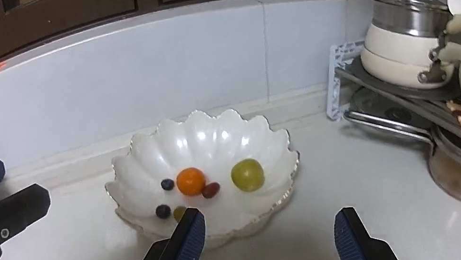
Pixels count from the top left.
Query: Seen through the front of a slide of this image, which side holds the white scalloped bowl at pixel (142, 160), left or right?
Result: left
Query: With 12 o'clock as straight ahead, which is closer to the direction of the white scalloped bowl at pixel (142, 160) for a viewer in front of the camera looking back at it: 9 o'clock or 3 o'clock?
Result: 3 o'clock
